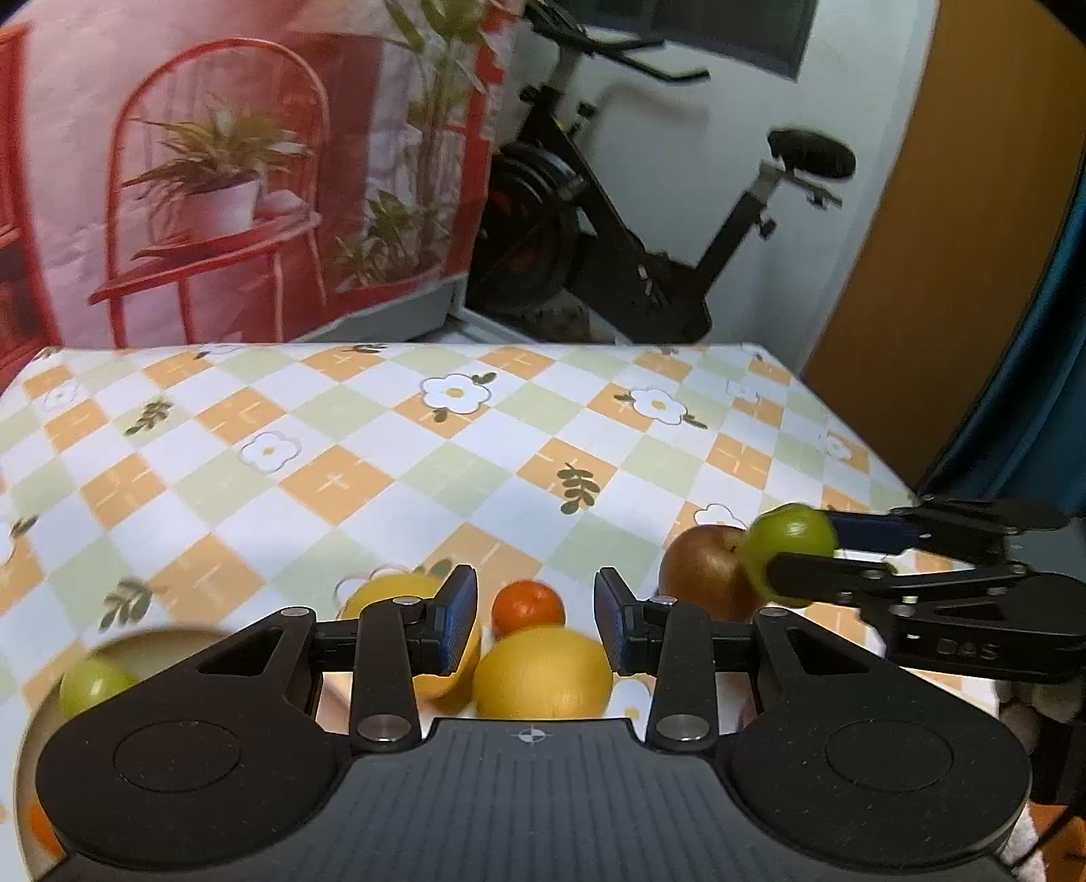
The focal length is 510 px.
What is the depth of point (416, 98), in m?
0.835
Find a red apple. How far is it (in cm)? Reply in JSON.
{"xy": [703, 567], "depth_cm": 24.7}
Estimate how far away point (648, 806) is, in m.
0.045
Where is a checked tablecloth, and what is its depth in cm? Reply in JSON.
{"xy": [340, 435], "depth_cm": 34.9}
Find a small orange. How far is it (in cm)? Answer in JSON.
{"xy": [528, 606], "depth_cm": 24.2}
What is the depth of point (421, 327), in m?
1.281
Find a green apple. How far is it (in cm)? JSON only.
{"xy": [788, 543], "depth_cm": 19.7}
